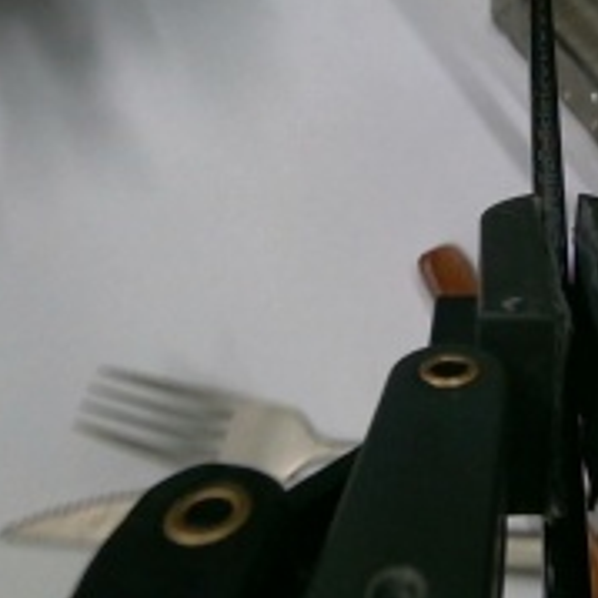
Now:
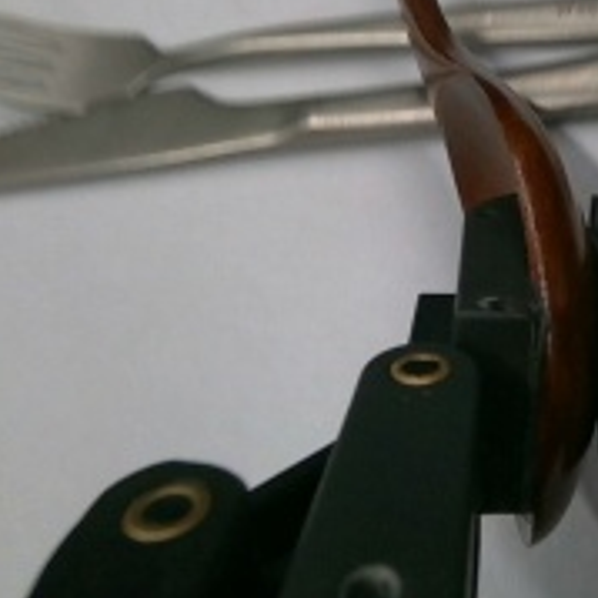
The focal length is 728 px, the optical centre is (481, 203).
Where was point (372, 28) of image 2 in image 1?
hidden
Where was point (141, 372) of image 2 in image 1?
out of view
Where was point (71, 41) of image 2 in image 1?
[240, 404]
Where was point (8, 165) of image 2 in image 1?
hidden
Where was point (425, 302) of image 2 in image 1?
on the gripper
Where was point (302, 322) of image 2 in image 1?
out of view
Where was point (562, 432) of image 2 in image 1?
on the gripper
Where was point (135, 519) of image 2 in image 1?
on the gripper
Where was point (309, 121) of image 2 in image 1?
hidden
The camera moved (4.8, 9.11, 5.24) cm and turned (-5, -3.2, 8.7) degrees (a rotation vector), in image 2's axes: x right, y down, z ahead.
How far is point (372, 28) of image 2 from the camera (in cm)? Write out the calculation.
In image 1: hidden, so can't triangulate
Estimated depth ~ 16.0 cm
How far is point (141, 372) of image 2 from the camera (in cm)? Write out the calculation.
In image 1: out of view, so can't triangulate
Estimated depth ~ 13.2 cm
